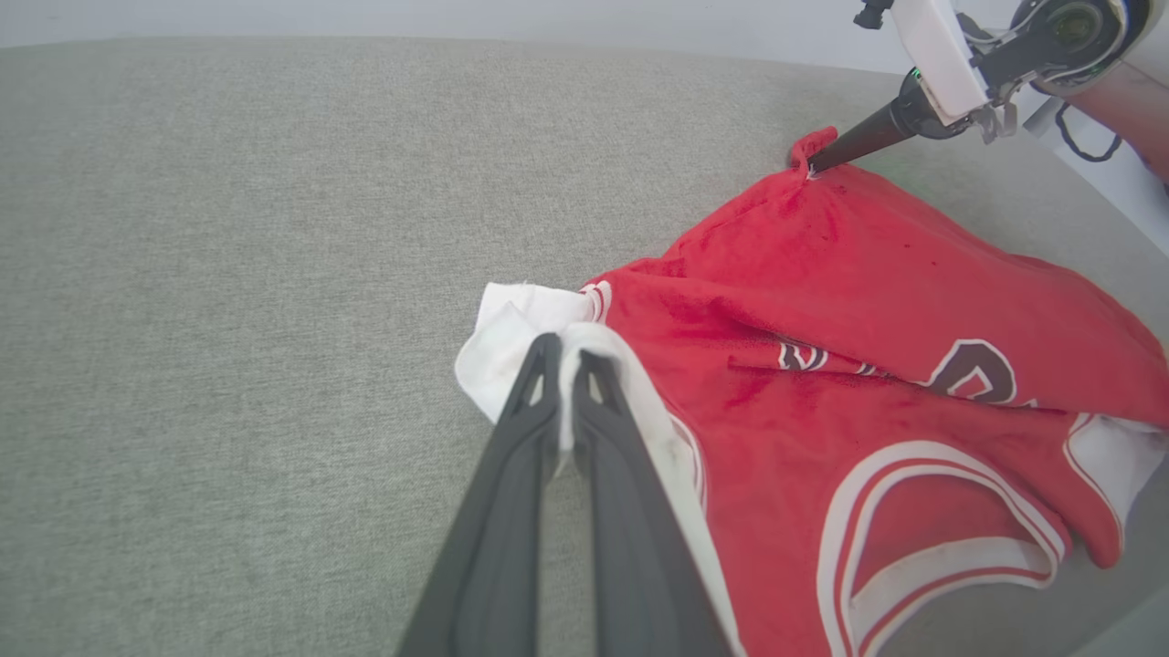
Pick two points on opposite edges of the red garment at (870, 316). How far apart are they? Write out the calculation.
Actual span ≈ 27.5 cm
Endpoints: (795, 150), (991, 581)
Span in pixels = √((991 - 795)² + (581 - 150)²) = 473 px
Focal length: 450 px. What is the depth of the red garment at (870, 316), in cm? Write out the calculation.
Depth = focal length · actual span / span in pixels = 450 · 27.5 / 473 = 26.2 cm
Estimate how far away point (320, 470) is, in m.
0.164
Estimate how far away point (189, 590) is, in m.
0.139
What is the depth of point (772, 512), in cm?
18.3
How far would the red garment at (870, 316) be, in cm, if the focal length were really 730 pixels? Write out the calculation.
Depth = focal length · actual span / span in pixels = 730 · 27.5 / 473 = 42.4 cm
